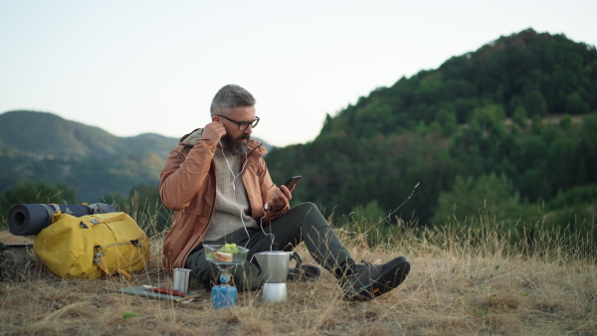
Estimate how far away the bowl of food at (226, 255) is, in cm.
316.0
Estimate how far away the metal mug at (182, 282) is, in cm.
332.4
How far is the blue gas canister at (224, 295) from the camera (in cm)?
307.2
